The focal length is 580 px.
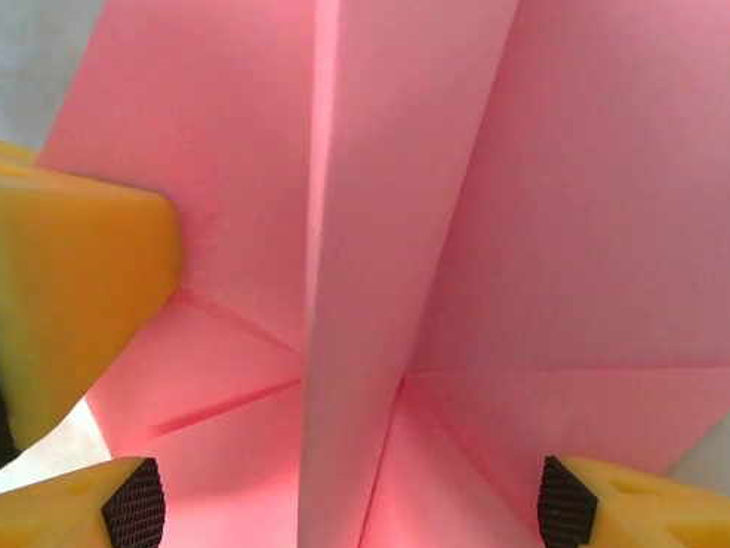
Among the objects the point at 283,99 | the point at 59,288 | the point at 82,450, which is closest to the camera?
the point at 59,288

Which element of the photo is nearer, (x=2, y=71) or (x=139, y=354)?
(x=139, y=354)

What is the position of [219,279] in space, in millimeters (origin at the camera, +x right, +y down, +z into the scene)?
(-25, 1, 102)

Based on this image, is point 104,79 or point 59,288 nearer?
point 59,288

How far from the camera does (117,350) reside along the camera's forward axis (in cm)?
8.4

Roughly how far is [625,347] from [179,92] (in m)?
0.082

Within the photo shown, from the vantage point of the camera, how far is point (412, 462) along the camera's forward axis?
0.336 feet

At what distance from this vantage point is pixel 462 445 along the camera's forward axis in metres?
0.100

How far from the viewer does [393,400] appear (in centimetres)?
10.2

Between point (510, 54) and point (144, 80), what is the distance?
59mm

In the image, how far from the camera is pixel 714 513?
0.072m

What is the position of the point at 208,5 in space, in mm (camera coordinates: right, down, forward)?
(-25, -43, 91)

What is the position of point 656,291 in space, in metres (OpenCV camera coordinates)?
(0.044, 0.003, 0.088)

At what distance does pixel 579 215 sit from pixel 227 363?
0.065 meters

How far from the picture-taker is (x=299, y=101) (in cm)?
9.2

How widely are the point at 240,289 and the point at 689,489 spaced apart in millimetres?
74

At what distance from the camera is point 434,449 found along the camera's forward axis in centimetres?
10.1

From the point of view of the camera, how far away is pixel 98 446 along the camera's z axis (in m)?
0.146

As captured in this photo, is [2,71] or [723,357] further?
[2,71]

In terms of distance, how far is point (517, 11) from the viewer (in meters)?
0.088

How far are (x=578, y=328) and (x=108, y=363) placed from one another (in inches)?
2.79

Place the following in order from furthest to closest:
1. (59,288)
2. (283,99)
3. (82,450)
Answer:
(82,450) > (283,99) > (59,288)
